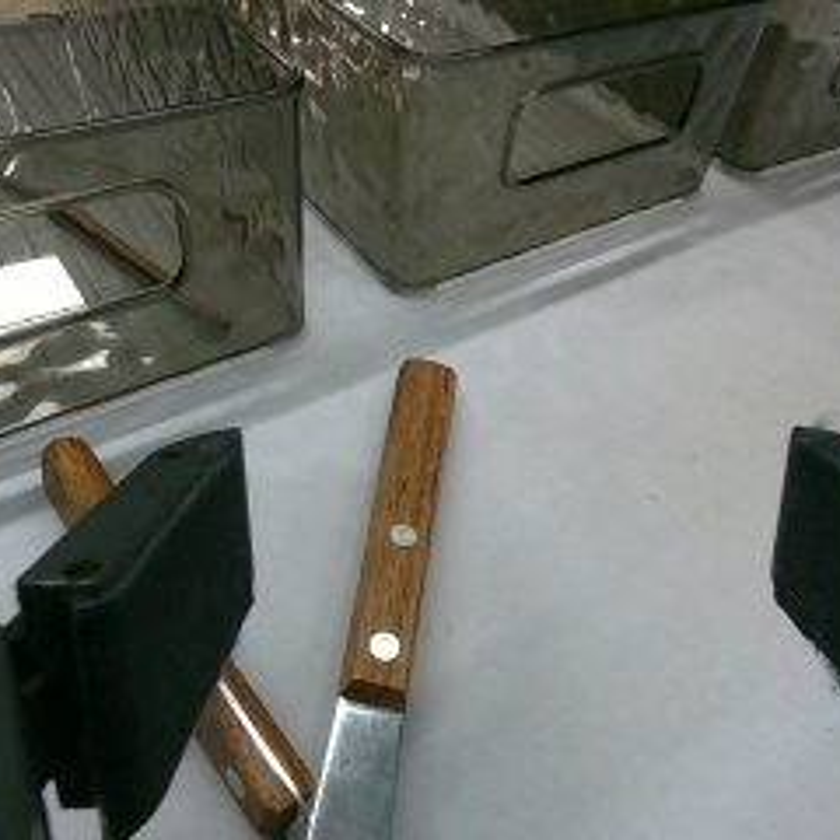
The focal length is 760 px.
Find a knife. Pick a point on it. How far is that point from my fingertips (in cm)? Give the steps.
Where the fingertips would meet: at (519, 470), depth ≈ 11.4 cm
Knife: at (358, 771), depth ≈ 13.7 cm
Forward = object depth - fingertip depth = 13.7 - 11.4 = 2.3 cm
Right of the fingertips ≈ -2.7 cm
Down from the fingertips ≈ 5.6 cm
Straight-line distance = sqrt(forward^2 + right^2 + down^2) = sqrt(2.3^2 + (-2.7)^2 + 5.6^2) = 6.6 cm
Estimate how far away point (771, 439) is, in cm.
22.1
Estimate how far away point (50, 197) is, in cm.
15.5
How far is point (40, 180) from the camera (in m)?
0.152
